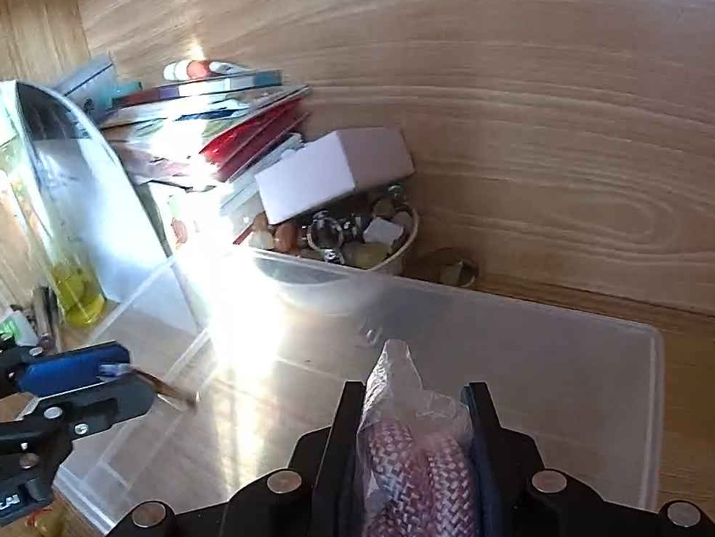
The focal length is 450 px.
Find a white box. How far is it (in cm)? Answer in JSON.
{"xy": [351, 161], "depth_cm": 23.0}
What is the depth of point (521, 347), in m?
0.198
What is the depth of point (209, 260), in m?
0.253
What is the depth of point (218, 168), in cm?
22.8
